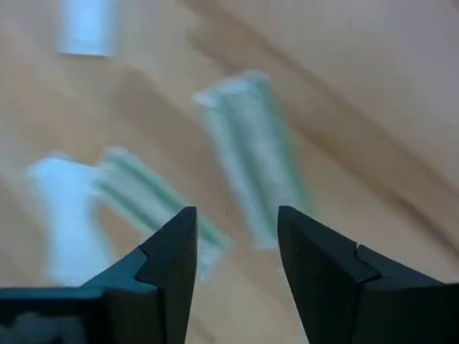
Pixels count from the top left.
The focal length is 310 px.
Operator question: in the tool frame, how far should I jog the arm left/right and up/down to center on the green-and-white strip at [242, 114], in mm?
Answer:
4 to the right; 26 up
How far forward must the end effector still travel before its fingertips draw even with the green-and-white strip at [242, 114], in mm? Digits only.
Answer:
66
